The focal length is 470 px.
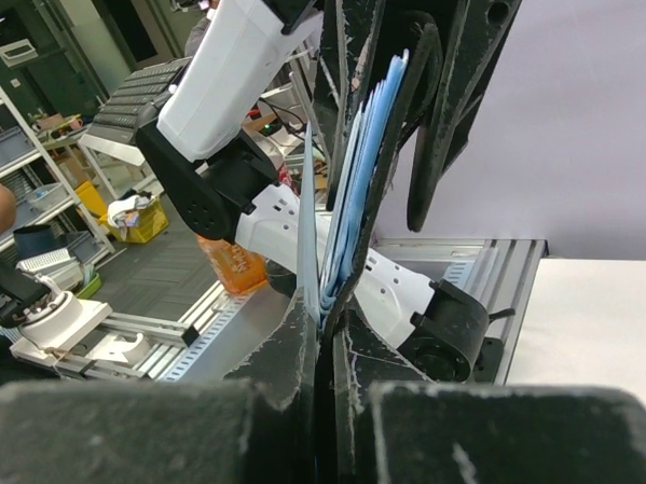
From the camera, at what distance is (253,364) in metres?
0.085

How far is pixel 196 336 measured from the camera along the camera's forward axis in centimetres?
79.3

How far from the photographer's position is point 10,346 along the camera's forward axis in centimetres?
93.7

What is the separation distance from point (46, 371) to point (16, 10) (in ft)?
14.920

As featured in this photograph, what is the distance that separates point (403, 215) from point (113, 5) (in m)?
4.895

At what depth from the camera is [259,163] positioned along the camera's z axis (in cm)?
46.6

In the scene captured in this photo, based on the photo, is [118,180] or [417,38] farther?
[118,180]

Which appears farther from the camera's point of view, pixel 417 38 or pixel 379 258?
pixel 379 258

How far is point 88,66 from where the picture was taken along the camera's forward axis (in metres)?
4.539

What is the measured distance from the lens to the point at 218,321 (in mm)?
808

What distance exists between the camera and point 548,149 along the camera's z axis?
606mm

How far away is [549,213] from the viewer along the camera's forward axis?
0.657 m

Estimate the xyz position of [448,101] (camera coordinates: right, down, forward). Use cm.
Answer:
(4.5, -5.0, 16.6)

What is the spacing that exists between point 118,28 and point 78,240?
2521 millimetres

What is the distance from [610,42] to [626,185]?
18.2cm

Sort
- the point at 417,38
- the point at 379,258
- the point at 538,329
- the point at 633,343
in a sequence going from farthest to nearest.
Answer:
the point at 538,329 > the point at 633,343 > the point at 379,258 > the point at 417,38

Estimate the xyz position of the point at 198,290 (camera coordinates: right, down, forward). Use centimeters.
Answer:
(-66.2, 25.9, 250.2)

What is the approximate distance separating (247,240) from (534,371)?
344 mm

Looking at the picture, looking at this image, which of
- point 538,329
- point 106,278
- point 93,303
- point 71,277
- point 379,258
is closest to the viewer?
point 379,258

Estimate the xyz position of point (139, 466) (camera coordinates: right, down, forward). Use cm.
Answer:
(-1.2, 1.5, 3.1)

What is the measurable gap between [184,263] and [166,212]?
100.4cm

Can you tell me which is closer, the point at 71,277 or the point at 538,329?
the point at 538,329

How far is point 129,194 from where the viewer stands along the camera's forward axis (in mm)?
3511
